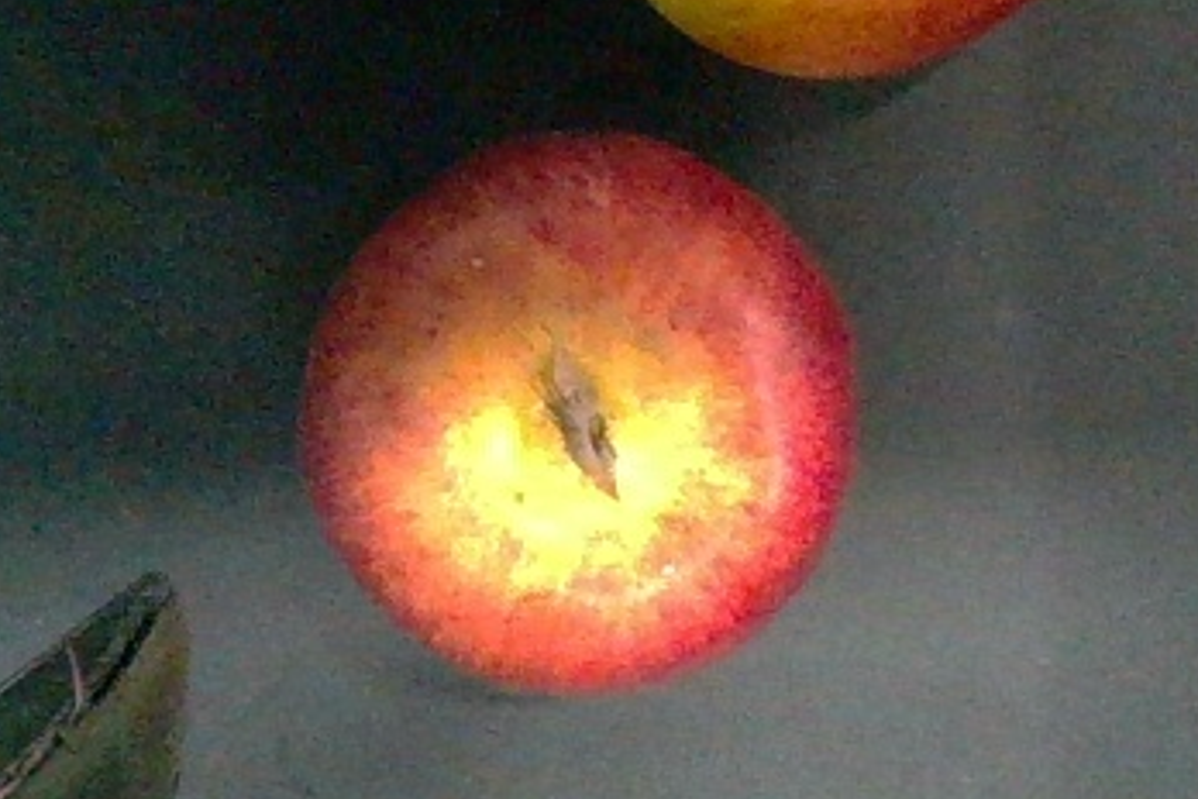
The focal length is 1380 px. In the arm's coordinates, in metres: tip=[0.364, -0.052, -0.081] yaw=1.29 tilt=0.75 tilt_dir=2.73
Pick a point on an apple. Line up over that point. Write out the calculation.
Apple: at (580, 414)
Going straight down, the gripper lands at: (630, 629)
Error right in the image ≈ -0.007 m
Error up in the image ≈ 0.025 m
Image right, in the arm's axes = (cos(yaw), sin(yaw)) = (cos(1.29), sin(1.29)) = (0.277, 0.961)
Image up, in the arm's axes = (-sin(yaw), cos(yaw)) = (-0.961, 0.277)
Move = error right * image right + error up * image up = -0.007 * (0.277, 0.961) + 0.025 * (-0.961, 0.277) = (-0.026, 0.000) m
New position = tip + move = (0.364, -0.052) + (-0.026, 0.000) = (0.338, -0.052) m
Length of the move = sqrt((-0.026)^2 + 0.000^2) = 0.026 m
Lined up before moving (within 0.02 m)? 0.026 >= 0.02, so no
